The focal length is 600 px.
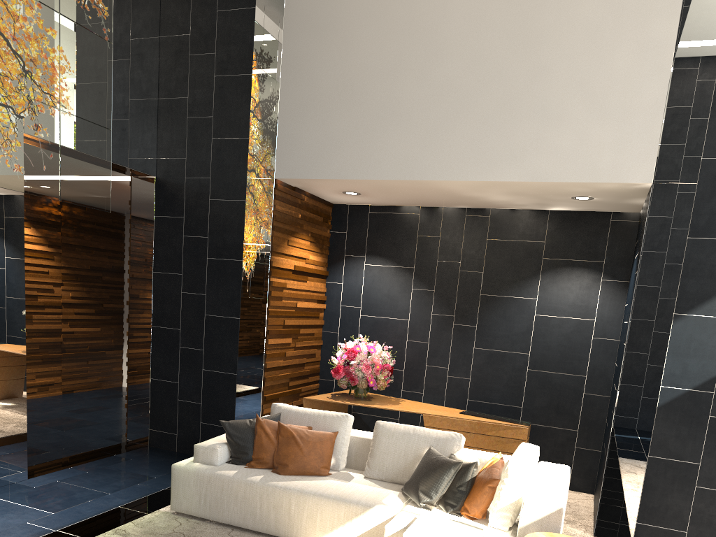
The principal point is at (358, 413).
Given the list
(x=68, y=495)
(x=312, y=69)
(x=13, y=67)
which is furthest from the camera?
(x=312, y=69)

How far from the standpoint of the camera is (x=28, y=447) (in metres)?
6.12

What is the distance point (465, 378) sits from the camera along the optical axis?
6.52 meters

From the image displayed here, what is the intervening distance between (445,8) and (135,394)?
469 cm

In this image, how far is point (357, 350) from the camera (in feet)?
19.8

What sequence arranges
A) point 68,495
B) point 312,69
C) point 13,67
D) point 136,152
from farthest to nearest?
point 136,152 > point 312,69 > point 68,495 > point 13,67

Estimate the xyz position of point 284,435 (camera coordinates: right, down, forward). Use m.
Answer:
(-0.56, 0.17, 4.57)

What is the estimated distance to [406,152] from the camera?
16.9 ft

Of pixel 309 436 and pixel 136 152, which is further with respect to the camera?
pixel 136 152

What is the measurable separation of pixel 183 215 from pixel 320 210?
4.78 ft

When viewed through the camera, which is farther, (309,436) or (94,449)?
(94,449)

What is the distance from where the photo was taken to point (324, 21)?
206 inches

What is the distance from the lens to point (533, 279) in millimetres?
6124

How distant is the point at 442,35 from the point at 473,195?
4.31 ft

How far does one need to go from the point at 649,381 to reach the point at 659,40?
248 cm

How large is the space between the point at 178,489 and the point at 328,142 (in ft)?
10.8

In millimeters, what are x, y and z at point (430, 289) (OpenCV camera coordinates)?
(783, -1344, 6524)

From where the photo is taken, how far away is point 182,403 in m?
6.35

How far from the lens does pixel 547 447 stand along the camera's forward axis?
6.30 metres

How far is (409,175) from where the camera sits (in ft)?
16.9

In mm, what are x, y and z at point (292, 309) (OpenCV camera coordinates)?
(-683, -1086, 6297)

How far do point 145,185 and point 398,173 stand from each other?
2694 mm

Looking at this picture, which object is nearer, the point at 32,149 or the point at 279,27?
the point at 32,149
